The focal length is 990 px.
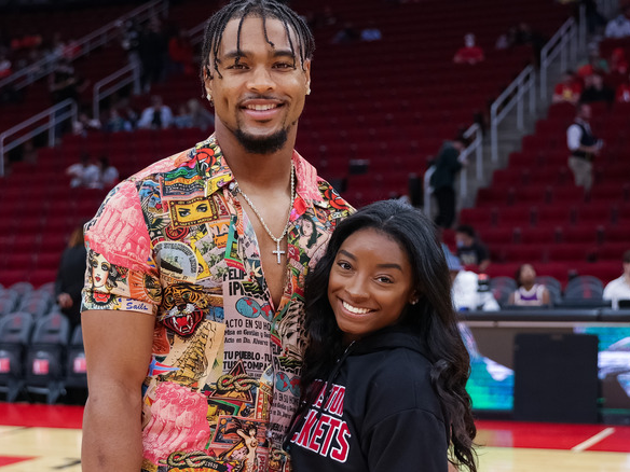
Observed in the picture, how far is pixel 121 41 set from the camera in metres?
19.4

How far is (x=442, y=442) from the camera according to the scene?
5.40 ft

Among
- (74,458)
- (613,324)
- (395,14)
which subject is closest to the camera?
(74,458)

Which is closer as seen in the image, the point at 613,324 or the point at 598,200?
the point at 613,324

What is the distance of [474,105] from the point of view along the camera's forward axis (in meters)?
13.7

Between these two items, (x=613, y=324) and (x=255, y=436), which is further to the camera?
(x=613, y=324)

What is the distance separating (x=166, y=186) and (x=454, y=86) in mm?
12944

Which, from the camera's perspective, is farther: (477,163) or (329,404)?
(477,163)

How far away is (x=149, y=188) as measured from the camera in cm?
166

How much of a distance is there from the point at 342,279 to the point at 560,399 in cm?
566

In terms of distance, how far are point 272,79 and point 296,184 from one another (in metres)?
0.24

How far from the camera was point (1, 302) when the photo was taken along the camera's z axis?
32.6 feet

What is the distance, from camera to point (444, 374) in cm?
174

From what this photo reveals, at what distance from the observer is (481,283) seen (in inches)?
313

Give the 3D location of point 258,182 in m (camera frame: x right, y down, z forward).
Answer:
(-0.10, -0.10, 1.81)

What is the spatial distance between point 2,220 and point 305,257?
12.9 m

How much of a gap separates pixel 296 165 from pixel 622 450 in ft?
15.5

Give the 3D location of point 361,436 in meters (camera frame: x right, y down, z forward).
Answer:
(0.08, 0.34, 1.69)

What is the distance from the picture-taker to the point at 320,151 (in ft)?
43.7

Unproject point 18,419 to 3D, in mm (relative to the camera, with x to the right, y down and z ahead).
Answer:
(-2322, 1443, 7716)

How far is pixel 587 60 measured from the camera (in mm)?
14830

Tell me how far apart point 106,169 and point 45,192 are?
3.42 ft

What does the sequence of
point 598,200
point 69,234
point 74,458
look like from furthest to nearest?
point 69,234 > point 598,200 > point 74,458
